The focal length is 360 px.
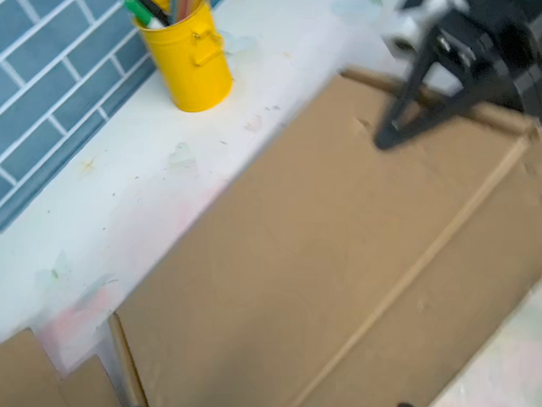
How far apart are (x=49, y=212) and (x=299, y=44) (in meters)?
0.41

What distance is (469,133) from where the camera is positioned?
0.733 ft

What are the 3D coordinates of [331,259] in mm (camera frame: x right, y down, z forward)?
(38, 34, 230)

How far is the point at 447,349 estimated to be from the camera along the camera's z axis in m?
0.17

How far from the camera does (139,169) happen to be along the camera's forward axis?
470mm

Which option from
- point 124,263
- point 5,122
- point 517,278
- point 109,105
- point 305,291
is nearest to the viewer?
point 517,278

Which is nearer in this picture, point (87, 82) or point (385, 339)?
point (385, 339)

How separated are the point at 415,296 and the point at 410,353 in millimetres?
28

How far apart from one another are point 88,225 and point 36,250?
0.222ft

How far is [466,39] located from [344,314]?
0.17 metres

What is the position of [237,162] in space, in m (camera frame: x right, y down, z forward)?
(-0.042, -0.045, 0.443)

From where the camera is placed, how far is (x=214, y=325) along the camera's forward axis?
250mm

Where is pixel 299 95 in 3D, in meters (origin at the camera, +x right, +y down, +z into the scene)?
(0.037, -0.133, 0.483)

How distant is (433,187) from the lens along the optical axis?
21.9cm

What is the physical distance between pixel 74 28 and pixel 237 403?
499 mm

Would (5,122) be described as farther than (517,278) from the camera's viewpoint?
Yes

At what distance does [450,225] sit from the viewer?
20.1cm

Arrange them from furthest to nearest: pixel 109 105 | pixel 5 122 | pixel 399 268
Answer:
1. pixel 109 105
2. pixel 5 122
3. pixel 399 268

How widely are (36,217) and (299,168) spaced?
376 mm

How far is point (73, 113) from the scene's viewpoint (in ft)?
1.73

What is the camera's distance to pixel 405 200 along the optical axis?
0.23 metres

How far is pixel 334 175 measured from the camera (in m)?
0.26

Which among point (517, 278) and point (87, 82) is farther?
point (87, 82)
